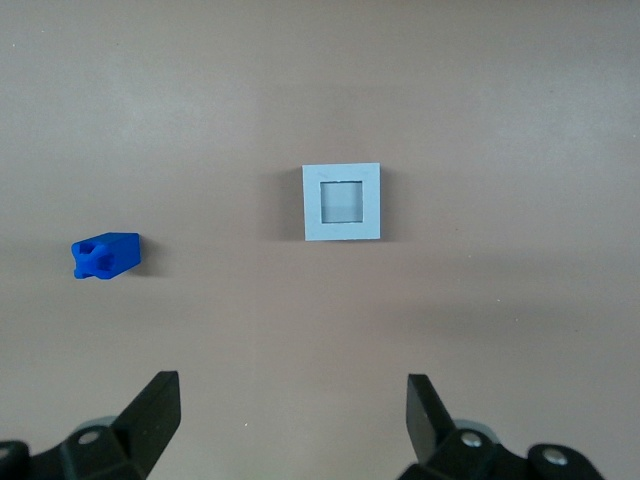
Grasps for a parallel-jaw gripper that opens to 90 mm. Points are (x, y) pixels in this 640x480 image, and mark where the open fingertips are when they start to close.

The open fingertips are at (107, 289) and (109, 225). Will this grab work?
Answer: Yes

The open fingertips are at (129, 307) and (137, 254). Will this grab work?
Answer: No

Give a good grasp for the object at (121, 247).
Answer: [[70, 245], [126, 273]]

